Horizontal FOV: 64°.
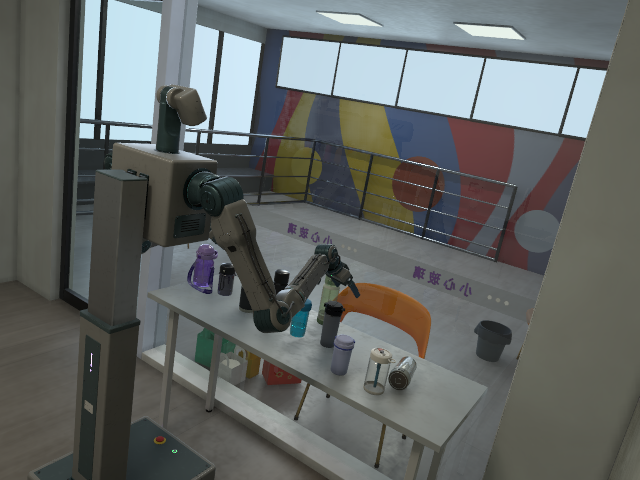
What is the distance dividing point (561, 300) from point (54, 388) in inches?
98.37

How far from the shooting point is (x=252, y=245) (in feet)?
5.057

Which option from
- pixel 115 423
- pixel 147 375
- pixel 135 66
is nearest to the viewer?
pixel 115 423

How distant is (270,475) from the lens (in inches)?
92.76

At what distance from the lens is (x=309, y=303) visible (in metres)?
2.056

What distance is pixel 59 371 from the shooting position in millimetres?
2849

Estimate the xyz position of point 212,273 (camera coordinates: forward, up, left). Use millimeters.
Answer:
(2409, -159, 509)

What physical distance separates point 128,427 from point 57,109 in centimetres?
239.3

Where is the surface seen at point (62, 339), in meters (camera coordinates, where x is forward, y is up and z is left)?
(3.174, -0.621, 1.607)

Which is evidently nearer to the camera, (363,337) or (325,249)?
(325,249)

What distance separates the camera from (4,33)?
3331mm

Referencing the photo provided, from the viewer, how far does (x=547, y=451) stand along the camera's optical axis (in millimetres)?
1811

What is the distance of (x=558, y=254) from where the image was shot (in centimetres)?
170.9

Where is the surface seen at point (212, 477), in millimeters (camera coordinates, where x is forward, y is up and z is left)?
(1988, -928, 420)

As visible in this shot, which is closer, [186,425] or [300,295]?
[300,295]

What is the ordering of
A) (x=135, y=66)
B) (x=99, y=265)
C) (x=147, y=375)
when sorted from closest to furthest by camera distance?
(x=99, y=265) → (x=147, y=375) → (x=135, y=66)

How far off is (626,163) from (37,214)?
3.555 meters

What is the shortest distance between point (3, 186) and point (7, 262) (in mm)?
579

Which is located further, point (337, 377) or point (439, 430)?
point (337, 377)

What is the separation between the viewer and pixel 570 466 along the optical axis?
177.4cm

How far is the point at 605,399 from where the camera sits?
1.684m

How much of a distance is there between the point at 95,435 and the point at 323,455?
3.857 feet

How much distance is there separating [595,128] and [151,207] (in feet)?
4.614
